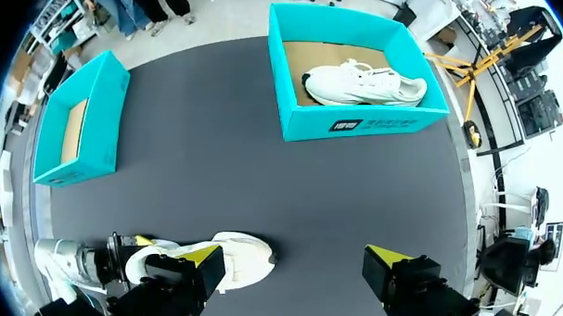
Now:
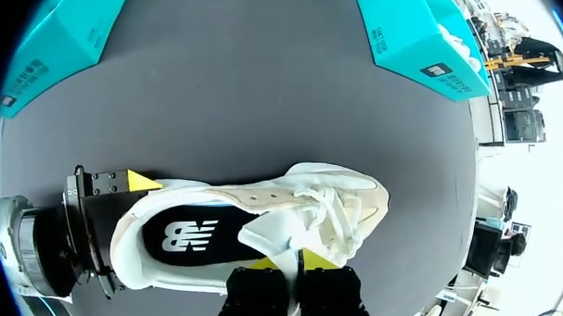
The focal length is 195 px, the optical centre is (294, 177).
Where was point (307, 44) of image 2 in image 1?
[223, 146]
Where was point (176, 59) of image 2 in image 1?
[153, 173]
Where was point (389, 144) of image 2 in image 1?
[300, 207]
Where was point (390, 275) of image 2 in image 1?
[330, 313]
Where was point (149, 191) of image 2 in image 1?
[146, 246]
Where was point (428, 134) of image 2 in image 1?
[362, 184]
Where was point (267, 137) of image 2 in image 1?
[203, 217]
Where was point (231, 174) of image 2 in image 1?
[187, 238]
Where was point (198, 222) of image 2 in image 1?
hidden
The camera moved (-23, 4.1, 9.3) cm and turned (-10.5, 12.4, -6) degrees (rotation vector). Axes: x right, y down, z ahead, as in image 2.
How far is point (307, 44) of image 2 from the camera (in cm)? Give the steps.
Same point in image 1: (223, 146)
Lens distortion: too large to triangulate
Estimated depth ≈ 22.9 cm
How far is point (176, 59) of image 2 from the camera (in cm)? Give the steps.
Same point in image 1: (153, 173)
Lens distortion: too large to triangulate
Estimated depth ≈ 17.0 cm
